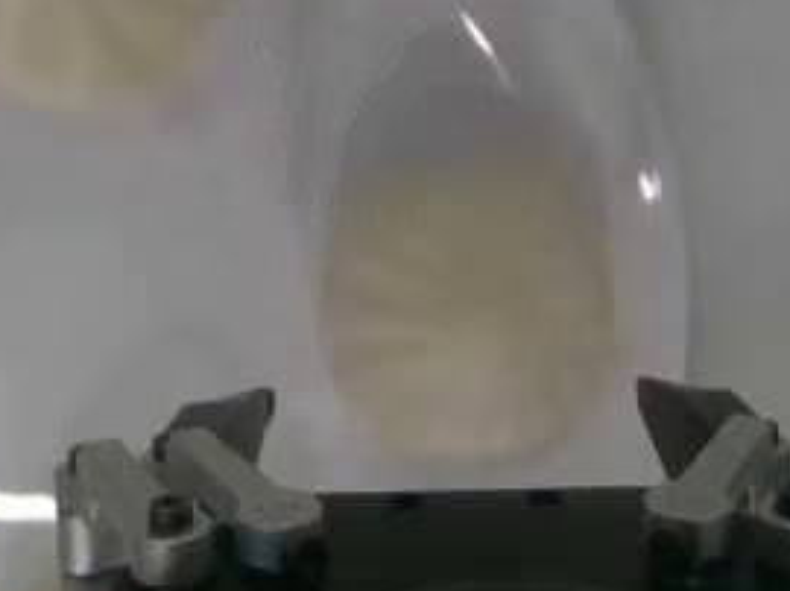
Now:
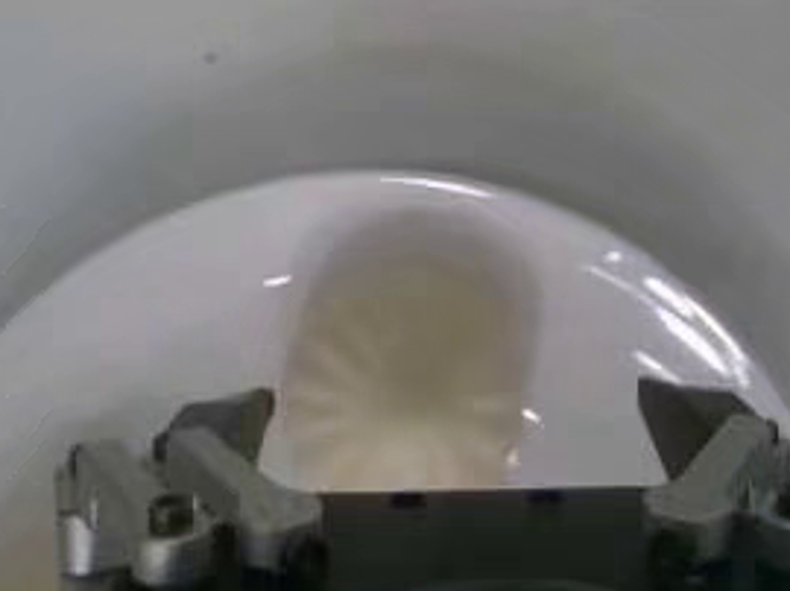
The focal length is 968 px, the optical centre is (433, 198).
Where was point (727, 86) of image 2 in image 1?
out of view
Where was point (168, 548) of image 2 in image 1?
on the gripper
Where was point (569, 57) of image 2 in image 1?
out of view
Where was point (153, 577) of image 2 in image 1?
on the gripper
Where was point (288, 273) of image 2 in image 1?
out of view
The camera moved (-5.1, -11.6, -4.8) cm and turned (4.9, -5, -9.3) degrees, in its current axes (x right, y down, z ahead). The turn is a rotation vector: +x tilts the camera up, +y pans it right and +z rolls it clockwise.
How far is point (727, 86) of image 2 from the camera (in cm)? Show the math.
Same point in image 1: out of view, so can't triangulate
Estimated depth ≈ 34.8 cm
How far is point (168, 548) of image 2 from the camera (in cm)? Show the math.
Same point in image 1: it moves with the camera, so can't triangulate
Estimated depth ≈ 14.2 cm
